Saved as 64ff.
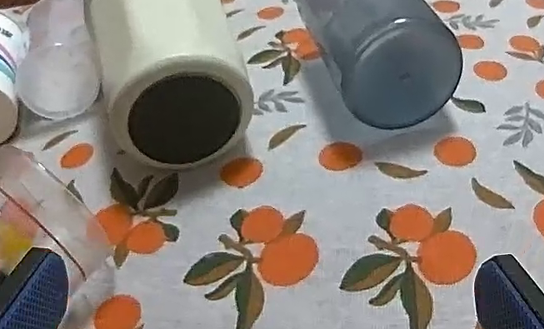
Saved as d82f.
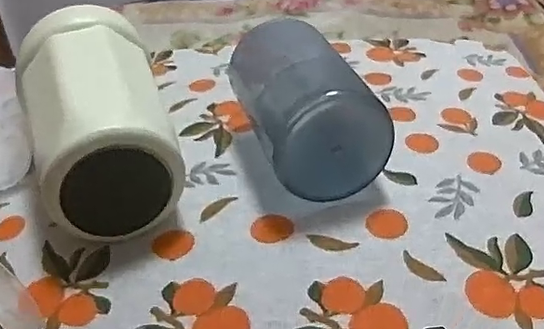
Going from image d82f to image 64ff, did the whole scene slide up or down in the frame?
up
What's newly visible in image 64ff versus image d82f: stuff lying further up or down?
down
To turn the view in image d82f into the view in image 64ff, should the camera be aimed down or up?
down
